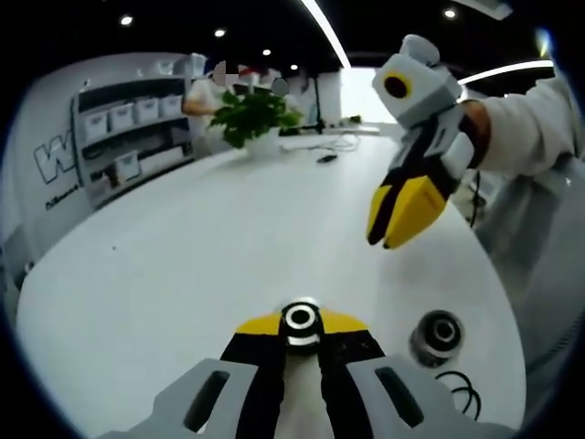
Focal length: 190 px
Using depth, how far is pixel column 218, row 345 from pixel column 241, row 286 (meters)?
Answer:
0.065 meters
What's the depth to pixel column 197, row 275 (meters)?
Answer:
0.190 meters
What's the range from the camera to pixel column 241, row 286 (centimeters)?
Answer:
17.6 centimeters
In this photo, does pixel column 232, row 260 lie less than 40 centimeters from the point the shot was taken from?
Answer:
Yes
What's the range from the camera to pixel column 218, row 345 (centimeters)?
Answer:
12.0 centimeters
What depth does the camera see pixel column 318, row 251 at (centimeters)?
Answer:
21.7 centimeters
